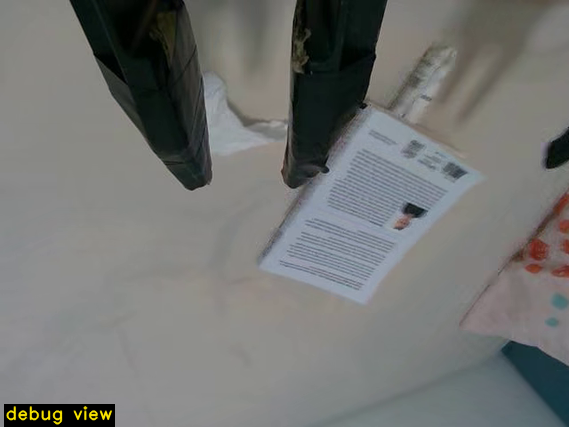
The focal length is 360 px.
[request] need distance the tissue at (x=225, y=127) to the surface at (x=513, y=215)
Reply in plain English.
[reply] Looks like 488 mm.
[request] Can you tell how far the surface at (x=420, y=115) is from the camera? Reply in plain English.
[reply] The depth is 317 mm.
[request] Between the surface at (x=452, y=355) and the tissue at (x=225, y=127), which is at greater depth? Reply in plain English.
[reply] The surface at (x=452, y=355) is farther.
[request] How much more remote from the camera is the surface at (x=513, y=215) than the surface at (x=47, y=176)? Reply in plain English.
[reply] The surface at (x=513, y=215) sits 307 mm further back.
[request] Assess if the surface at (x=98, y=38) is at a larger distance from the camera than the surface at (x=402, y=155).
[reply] no
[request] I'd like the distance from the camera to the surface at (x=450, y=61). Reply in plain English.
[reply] 293 mm from the camera.
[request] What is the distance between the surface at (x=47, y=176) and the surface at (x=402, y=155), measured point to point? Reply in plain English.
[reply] Somewhere around 274 mm.
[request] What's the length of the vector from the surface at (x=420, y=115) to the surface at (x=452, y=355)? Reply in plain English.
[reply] Approximately 745 mm.
